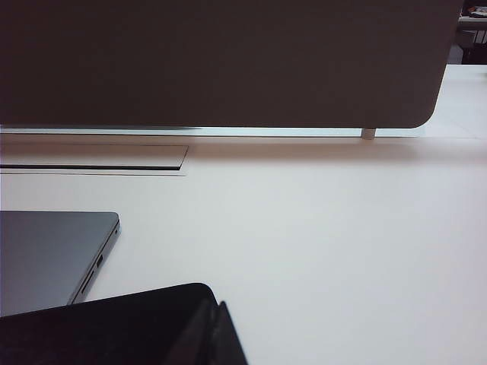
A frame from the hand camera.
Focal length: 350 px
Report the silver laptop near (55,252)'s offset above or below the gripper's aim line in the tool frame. It's 0.142m down.
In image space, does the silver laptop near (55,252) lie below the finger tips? No.
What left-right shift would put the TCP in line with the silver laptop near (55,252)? Something like 0.173m left.
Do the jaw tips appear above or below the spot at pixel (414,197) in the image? The jaw tips appear below the spot at pixel (414,197) in the image.
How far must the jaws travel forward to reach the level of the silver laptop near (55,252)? 0.174m.
